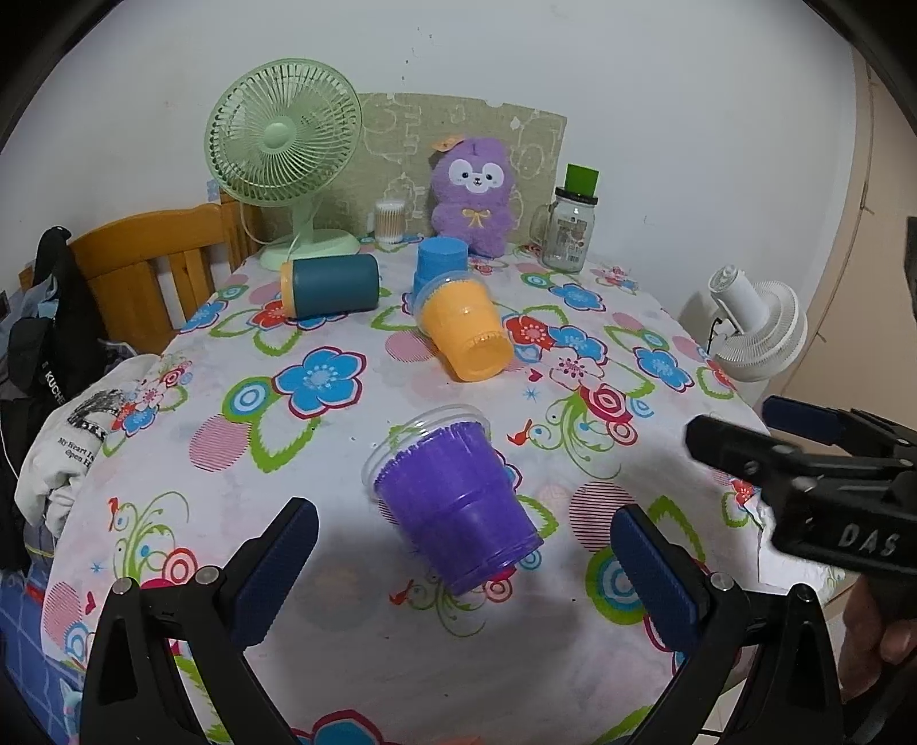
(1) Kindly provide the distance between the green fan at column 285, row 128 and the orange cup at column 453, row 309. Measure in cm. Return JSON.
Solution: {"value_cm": 32.5}
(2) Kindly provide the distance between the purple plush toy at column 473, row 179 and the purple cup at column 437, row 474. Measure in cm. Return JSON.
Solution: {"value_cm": 51.0}
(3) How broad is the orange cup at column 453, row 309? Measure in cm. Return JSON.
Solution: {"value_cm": 6.0}
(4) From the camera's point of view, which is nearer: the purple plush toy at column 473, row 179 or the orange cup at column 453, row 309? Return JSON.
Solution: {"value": "orange cup"}
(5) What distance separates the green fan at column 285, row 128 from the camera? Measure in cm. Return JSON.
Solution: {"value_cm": 28.9}
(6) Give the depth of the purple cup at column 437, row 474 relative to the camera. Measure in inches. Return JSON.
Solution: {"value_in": 6.2}
